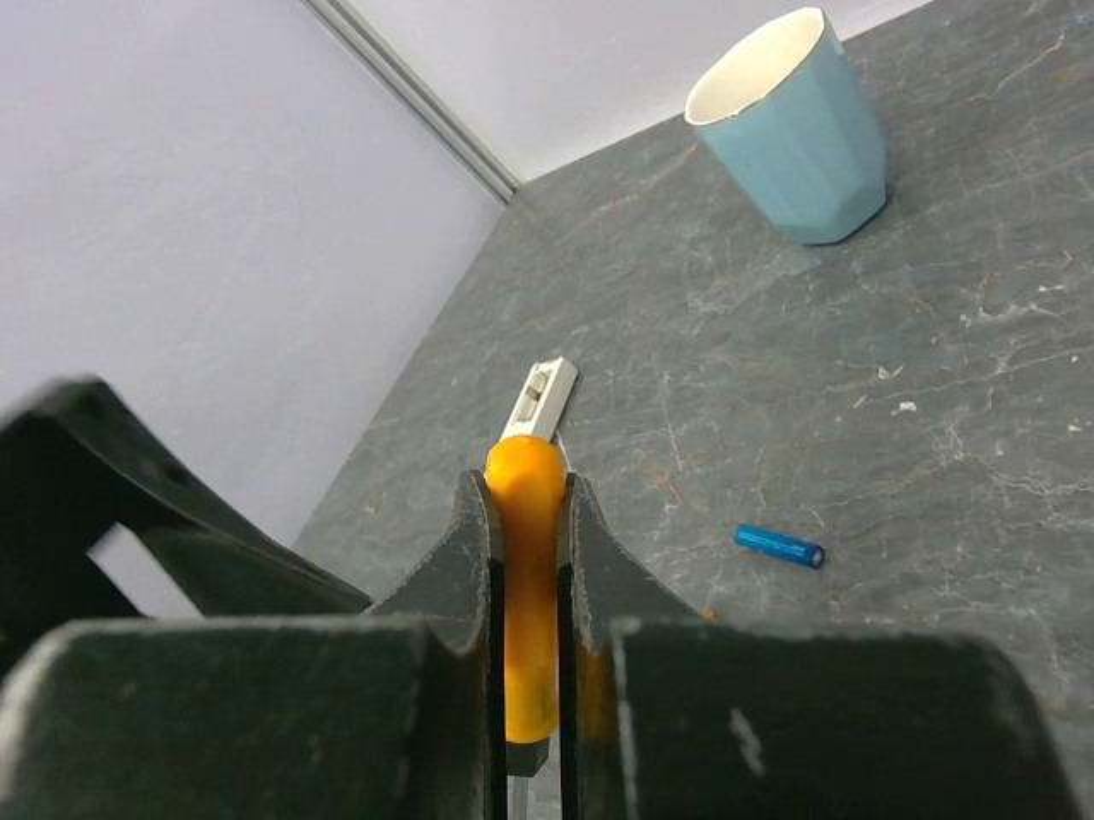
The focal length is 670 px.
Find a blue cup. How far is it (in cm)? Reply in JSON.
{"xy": [780, 110], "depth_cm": 32.9}
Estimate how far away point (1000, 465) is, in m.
0.260
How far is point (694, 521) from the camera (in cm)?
35.2
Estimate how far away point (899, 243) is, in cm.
36.4
